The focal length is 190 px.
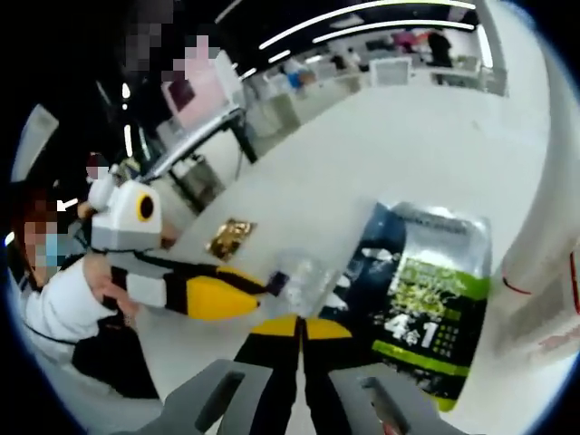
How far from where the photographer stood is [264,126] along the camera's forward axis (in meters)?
3.03

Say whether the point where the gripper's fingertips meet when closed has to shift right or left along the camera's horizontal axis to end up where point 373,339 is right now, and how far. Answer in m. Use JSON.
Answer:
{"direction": "right", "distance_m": 0.034}

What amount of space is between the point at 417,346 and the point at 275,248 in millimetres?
156

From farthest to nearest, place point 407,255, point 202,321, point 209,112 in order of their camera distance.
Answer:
point 209,112
point 202,321
point 407,255

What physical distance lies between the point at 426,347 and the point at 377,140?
0.985 ft

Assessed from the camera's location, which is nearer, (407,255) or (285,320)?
(285,320)

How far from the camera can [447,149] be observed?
20.3 cm

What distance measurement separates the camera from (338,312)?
0.12 metres

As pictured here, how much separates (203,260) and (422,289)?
0.815 feet

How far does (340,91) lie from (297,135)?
215.8cm

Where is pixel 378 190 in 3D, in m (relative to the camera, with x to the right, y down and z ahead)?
(0.084, -0.039, 0.199)

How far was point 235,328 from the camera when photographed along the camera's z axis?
5.72 inches

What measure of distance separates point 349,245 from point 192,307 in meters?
0.13

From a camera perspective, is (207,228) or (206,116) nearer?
(207,228)

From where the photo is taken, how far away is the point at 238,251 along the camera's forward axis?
0.21m

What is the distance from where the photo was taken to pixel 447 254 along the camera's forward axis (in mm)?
115

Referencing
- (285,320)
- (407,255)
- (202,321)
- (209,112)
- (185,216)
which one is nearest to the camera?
(285,320)

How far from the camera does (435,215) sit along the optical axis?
14.2cm

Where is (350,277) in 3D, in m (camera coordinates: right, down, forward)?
(0.037, 0.039, 0.139)

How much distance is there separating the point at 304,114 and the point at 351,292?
2.77 metres

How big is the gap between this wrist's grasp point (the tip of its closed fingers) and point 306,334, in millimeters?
47

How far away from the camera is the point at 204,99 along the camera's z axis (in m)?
0.39

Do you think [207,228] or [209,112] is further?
[209,112]

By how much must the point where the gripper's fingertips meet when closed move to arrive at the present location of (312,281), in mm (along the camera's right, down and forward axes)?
(-3, -10, 26)

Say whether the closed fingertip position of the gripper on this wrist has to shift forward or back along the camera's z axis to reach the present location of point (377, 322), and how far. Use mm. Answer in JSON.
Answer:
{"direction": "back", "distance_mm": 20}

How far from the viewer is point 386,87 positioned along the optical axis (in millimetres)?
640

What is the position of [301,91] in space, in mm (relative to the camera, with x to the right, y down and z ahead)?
(-9, -1777, 2095)
